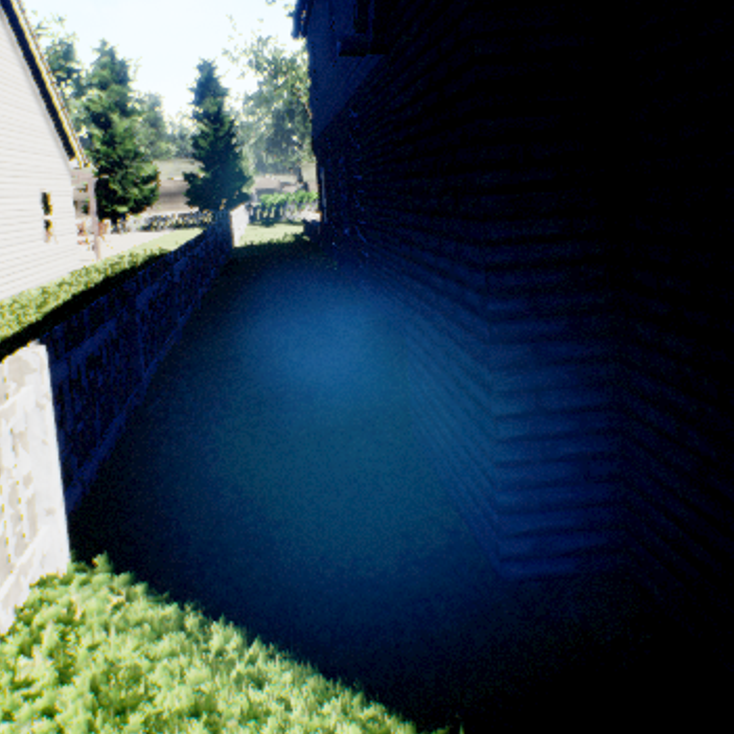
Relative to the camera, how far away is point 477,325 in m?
3.36

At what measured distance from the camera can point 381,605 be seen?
11.7 feet

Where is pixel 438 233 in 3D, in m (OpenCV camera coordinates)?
(0.41, -0.79, 3.89)

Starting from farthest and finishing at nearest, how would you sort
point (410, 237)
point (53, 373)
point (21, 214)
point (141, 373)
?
point (21, 214) > point (141, 373) > point (410, 237) > point (53, 373)

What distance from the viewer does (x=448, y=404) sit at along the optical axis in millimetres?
4148

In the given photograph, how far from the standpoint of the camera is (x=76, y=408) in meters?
4.46

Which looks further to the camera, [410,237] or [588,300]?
[410,237]

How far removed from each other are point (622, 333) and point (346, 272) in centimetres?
1171

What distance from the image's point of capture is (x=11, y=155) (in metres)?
14.9

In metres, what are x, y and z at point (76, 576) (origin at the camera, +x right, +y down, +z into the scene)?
(-1.61, 1.13, 3.76)

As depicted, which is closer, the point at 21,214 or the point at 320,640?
the point at 320,640

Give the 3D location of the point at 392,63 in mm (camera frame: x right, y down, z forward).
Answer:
(190, -2184, 4587)

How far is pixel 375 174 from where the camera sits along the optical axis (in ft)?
31.0

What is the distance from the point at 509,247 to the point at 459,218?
42 cm

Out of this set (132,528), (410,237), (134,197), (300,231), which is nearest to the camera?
(132,528)

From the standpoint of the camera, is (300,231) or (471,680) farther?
(300,231)

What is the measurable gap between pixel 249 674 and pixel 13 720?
102cm

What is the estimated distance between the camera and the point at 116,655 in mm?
3209

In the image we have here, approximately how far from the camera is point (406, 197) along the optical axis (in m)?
4.63

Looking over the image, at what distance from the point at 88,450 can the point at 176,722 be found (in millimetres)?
2374

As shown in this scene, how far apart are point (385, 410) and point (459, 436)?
80.4 inches

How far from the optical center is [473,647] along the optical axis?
10.7 ft

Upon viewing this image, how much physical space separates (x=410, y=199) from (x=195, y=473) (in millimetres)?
2461
